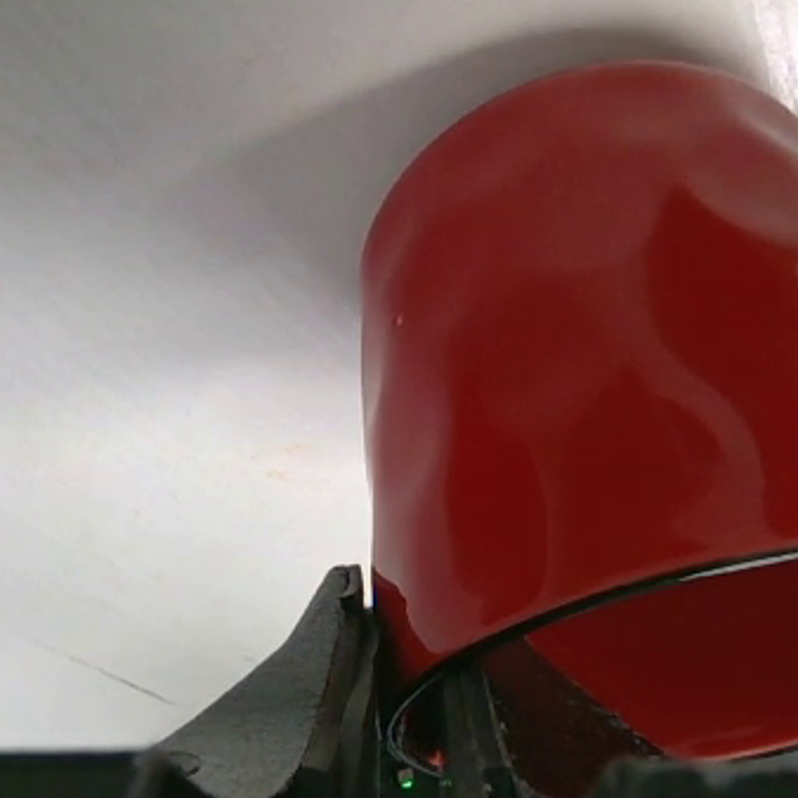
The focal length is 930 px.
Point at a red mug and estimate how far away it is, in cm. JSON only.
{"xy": [690, 468], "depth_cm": 9.2}
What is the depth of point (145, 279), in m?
0.166
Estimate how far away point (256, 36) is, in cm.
13.1
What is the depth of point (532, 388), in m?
0.104
